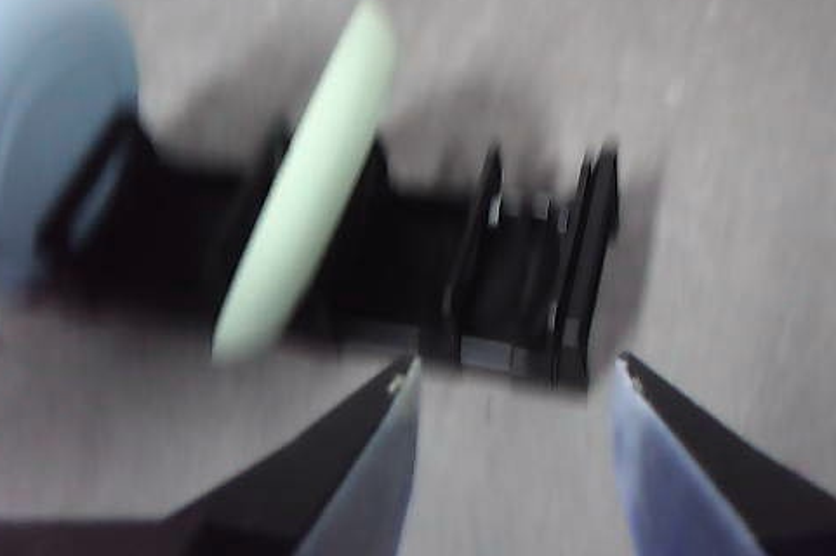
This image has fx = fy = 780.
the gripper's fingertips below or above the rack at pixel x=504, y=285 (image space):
below
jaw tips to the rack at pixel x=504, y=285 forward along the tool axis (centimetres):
29.8
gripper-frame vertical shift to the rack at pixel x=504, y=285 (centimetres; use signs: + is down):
12.9
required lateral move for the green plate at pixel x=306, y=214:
left
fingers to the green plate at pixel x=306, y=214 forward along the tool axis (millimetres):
184
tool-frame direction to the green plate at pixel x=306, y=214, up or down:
down
